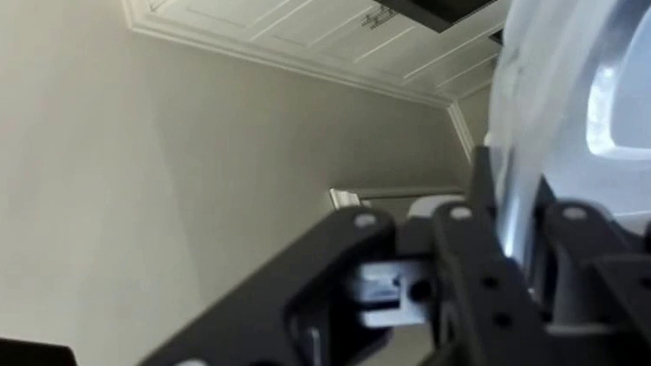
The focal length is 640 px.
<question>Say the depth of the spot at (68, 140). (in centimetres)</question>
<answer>230.0 centimetres.</answer>
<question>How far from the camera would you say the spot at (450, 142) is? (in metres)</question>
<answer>4.620 metres.</answer>
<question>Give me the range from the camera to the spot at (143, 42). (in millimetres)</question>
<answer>2726 millimetres.</answer>
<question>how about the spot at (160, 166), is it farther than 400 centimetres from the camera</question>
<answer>Nope.</answer>
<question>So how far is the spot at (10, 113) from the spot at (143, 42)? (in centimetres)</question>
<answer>70.6 centimetres.</answer>
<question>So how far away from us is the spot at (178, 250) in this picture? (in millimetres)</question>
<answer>2475 millimetres.</answer>
